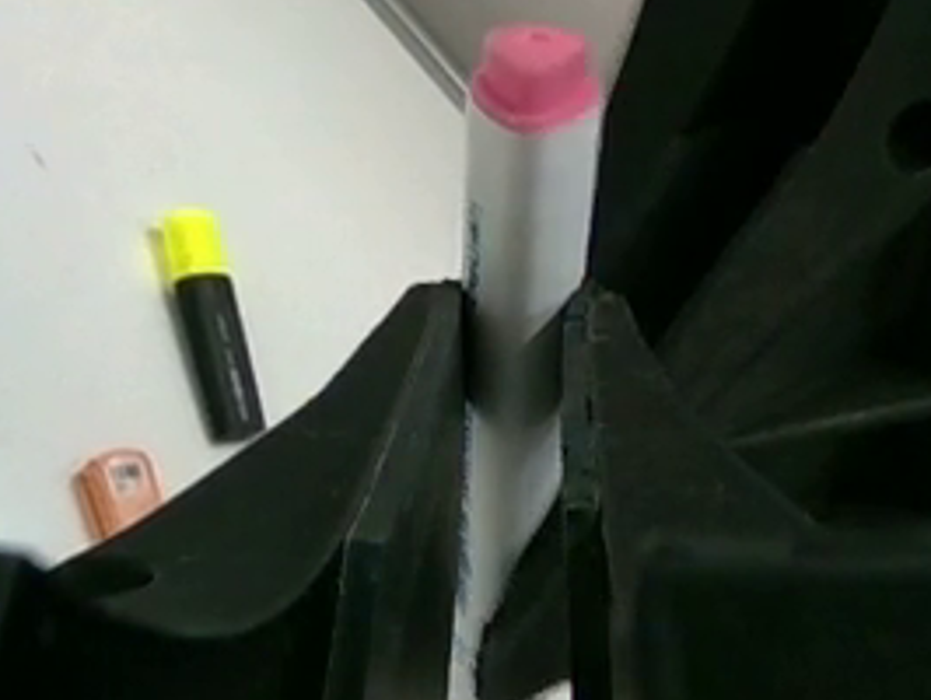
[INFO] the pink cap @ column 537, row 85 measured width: 1.1cm
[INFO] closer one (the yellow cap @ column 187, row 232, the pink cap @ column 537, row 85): the pink cap
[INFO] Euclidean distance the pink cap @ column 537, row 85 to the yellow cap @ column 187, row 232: 51.2cm
